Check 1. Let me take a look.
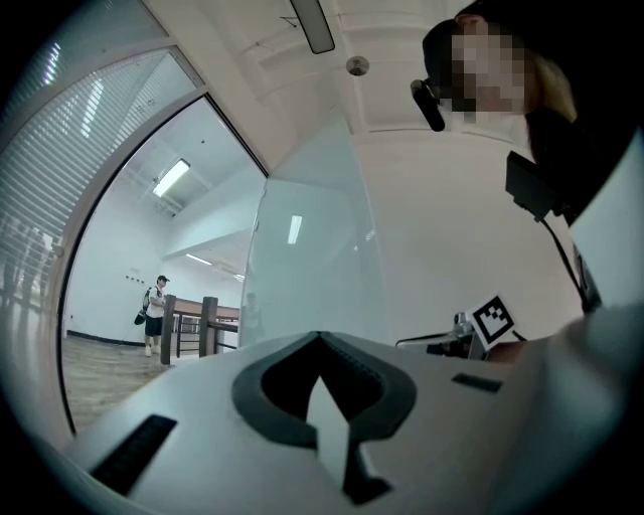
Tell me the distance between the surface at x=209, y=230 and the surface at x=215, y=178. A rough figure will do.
Roughly 4 feet
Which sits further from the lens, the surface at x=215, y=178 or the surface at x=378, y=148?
The surface at x=215, y=178
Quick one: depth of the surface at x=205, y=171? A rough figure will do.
Roughly 8 feet
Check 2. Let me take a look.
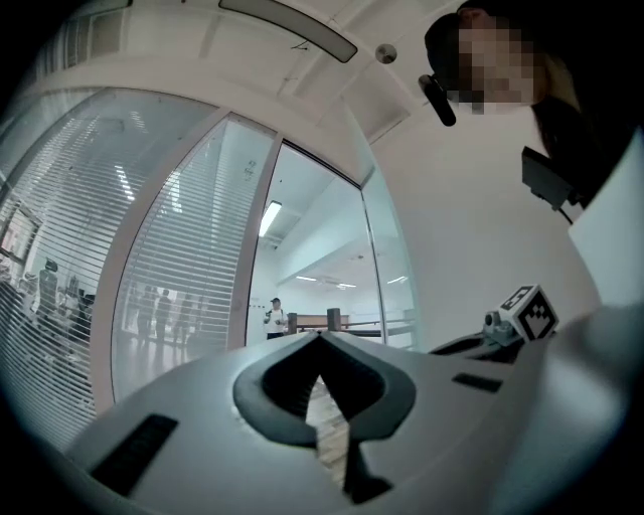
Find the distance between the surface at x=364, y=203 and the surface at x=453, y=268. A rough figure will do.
Roughly 3 feet
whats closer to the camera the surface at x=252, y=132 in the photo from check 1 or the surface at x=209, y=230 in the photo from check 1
The surface at x=252, y=132 in the photo from check 1
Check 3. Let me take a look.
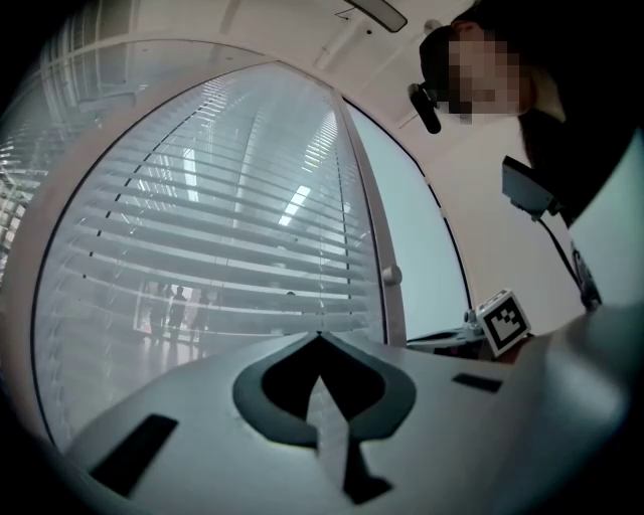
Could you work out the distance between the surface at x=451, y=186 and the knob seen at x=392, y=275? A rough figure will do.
Roughly 5 feet
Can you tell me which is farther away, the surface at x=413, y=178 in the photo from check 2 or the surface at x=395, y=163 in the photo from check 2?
The surface at x=395, y=163 in the photo from check 2
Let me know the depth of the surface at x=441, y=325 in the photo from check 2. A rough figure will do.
Roughly 3 feet
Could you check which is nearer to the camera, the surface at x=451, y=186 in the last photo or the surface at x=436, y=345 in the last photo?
The surface at x=436, y=345 in the last photo
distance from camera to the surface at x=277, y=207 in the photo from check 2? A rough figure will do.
Roughly 8 feet
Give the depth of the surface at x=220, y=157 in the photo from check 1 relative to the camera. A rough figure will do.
Roughly 7 feet
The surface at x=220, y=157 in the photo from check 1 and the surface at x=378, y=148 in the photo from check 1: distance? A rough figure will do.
Roughly 9 feet
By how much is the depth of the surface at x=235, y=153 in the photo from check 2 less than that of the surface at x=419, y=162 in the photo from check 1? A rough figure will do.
2 feet
